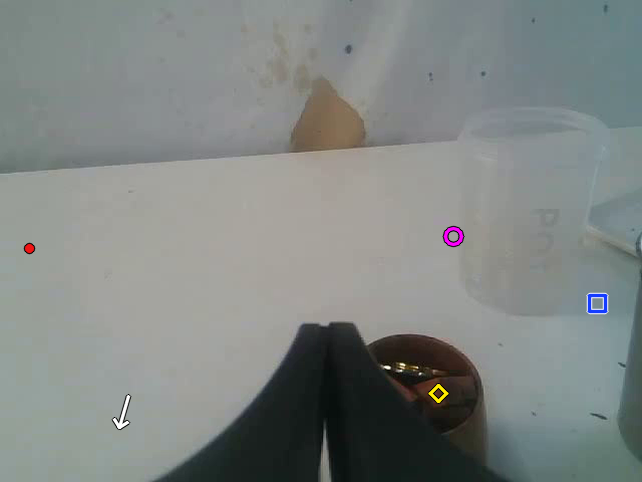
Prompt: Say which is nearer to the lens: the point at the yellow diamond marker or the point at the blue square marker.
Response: The point at the yellow diamond marker is in front.

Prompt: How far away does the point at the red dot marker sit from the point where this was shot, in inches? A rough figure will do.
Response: 21 inches or so.

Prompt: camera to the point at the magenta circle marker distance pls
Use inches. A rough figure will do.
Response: It's roughly 19 inches from the lens.

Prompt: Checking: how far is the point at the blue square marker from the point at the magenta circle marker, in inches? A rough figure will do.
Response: Around 6 inches, point to point.

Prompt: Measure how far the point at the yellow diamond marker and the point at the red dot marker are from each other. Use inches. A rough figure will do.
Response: Looks like 19 inches.

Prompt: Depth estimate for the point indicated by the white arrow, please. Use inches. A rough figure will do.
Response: Approximately 13 inches.

